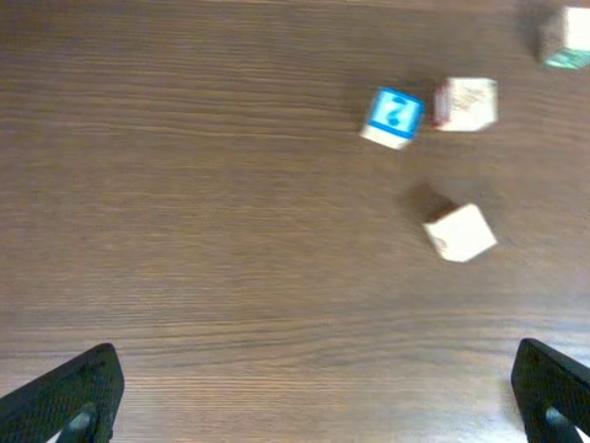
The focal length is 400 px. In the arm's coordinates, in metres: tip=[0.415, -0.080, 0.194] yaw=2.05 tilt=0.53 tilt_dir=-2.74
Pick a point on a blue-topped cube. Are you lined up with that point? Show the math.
Blue-topped cube: at (391, 124)
Going straight down, the gripper lands at: (305, 287)
Error right in the picture ≈ 0.057 m
Error up in the picture ≈ 0.115 m
Picture right, in the arm's axes = (cos(yaw), sin(yaw)) = (cos(2.05), sin(2.05)) = (-0.461, 0.887)
Picture up, in the arm's axes = (-sin(yaw), cos(yaw)) = (-0.887, -0.461)
Move = error right * picture right + error up * picture up = 0.057 * (-0.461, 0.887) + 0.115 * (-0.887, -0.461) = (-0.128, -0.002) m
New position = tip + move = (0.415, -0.080) + (-0.128, -0.002) = (0.287, -0.082) m
Distance to move = sqrt((-0.128)^2 + (-0.002)^2) = 0.128 m
Lined up (within 0.02 m)? 0.128 >= 0.02, so no
